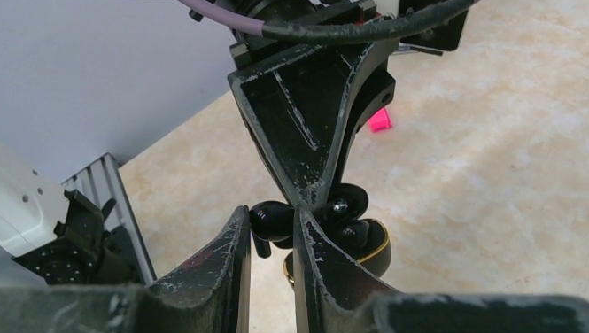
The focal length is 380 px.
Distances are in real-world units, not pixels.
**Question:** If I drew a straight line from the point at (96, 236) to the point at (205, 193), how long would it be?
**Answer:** roughly 17.1 cm

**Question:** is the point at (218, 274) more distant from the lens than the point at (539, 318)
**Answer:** yes

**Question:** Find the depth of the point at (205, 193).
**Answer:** Somewhere near 55.3 cm.

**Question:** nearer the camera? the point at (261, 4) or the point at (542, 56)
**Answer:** The point at (261, 4) sits closer.

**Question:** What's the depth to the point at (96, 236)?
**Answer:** Estimated at 40.9 cm.

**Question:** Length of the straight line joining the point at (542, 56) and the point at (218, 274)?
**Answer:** I'd say 56.2 cm.

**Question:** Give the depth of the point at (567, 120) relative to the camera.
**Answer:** It's 42.6 cm away.

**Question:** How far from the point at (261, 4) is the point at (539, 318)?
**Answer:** Approximately 24.3 cm.

